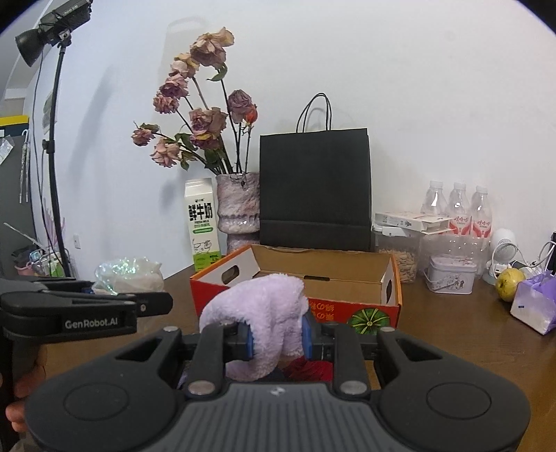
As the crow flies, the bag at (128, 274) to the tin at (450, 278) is 0.538 m.
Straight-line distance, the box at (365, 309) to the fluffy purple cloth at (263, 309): 0.237 m.
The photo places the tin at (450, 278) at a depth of 0.442 m.
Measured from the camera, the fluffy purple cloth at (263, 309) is 0.112 m away.
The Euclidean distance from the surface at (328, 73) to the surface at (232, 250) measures 0.533 m.
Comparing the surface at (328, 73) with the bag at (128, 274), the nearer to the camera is the bag at (128, 274).
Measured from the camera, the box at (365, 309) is 0.312 m away.
